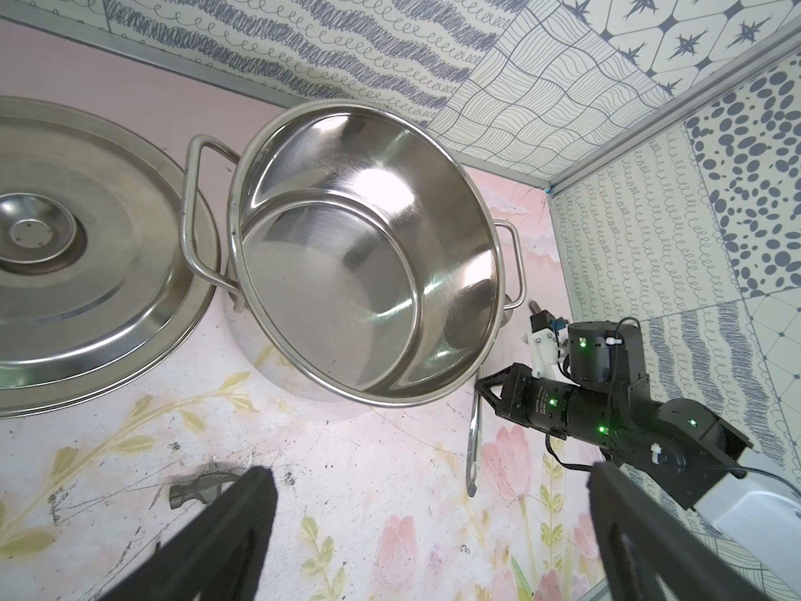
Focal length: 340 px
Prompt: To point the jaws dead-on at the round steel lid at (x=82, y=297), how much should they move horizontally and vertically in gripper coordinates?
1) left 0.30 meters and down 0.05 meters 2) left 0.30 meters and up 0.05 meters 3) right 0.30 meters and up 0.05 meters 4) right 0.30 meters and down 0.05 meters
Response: 1)

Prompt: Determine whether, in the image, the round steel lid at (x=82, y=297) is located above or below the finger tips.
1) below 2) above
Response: 2)

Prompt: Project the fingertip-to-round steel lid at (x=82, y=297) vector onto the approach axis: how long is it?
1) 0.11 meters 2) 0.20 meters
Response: 2)

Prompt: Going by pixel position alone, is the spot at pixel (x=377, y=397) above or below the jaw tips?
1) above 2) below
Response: 1)

